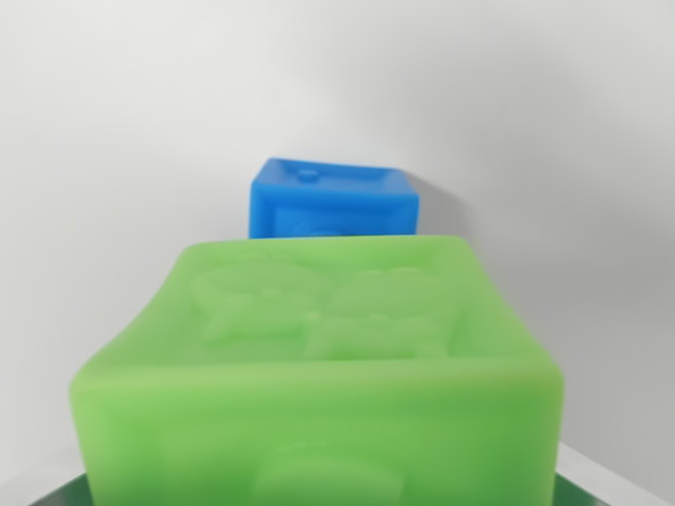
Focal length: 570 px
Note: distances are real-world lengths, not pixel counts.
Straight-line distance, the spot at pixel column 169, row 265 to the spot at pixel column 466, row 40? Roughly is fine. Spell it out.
six inches
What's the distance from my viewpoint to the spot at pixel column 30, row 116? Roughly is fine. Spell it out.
nine inches
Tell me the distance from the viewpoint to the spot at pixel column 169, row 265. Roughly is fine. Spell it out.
nine inches
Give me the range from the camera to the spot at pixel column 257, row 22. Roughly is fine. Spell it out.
eight inches
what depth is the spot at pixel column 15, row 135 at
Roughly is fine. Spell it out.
nine inches
